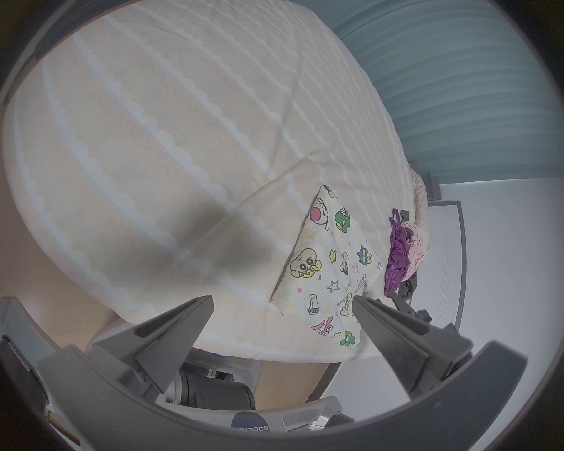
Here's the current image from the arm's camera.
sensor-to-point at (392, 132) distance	759 millimeters
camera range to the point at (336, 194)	303 millimeters
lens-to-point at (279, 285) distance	198 millimeters
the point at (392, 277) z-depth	494 millimeters
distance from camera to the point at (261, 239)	198 millimeters
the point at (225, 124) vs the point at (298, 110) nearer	The point at (225, 124)
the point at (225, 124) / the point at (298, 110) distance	156 millimeters
